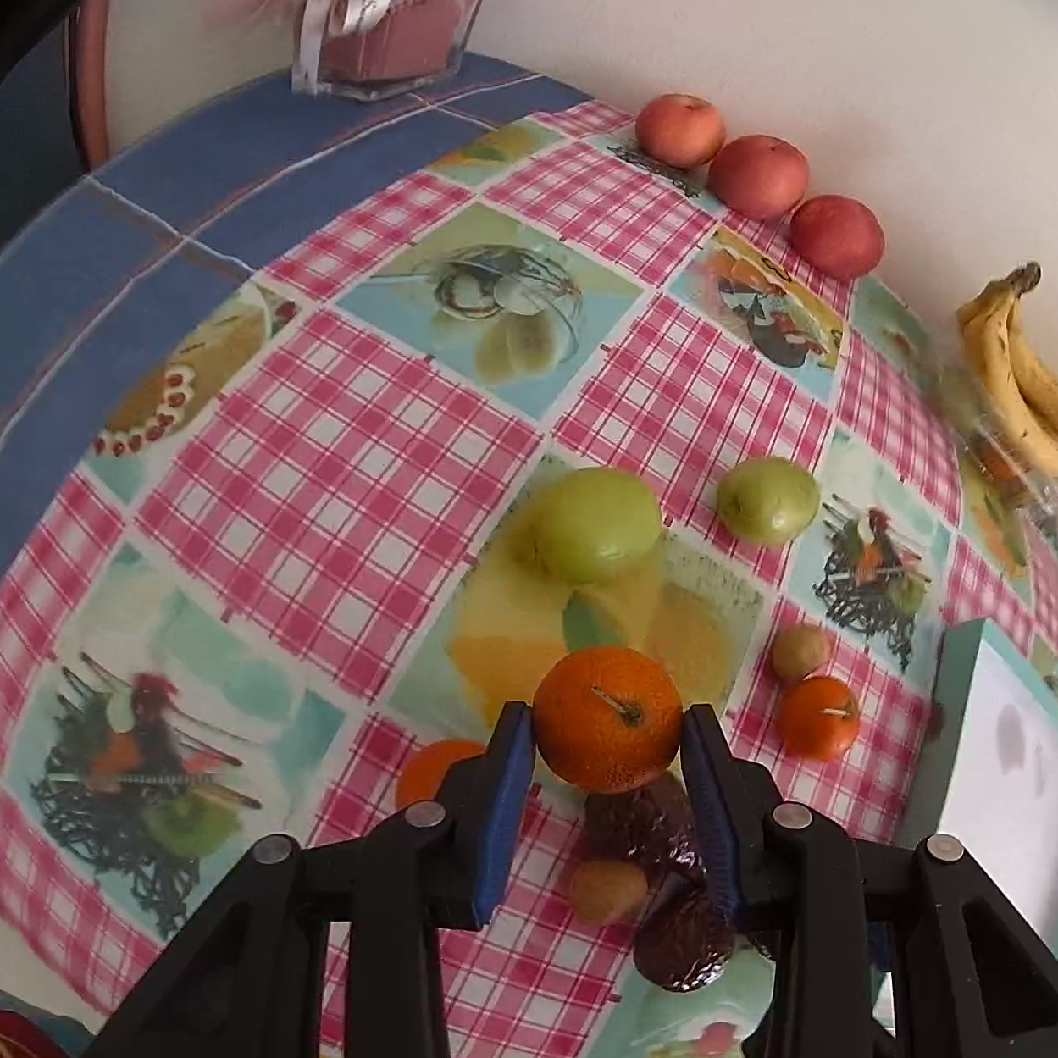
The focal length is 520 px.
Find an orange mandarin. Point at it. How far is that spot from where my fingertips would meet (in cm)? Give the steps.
Where the fingertips would meet: pixel (600, 715), depth ~ 13.1 cm
Orange mandarin: pixel (608, 718), depth ~ 11.2 cm
Ahead = object depth - fingertip depth = 11.2 - 13.1 = -1.9 cm
Right of the fingertips ~ 0.2 cm
Down from the fingertips ~ -0.4 cm
Straight-line distance = sqrt(ahead**2 + right**2 + down**2) = sqrt((-1.9)**2 + 0.2**2 + (-0.4)**2) = 2.0 cm
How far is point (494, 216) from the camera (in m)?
0.23
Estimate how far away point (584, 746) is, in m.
0.11
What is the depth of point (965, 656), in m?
0.24
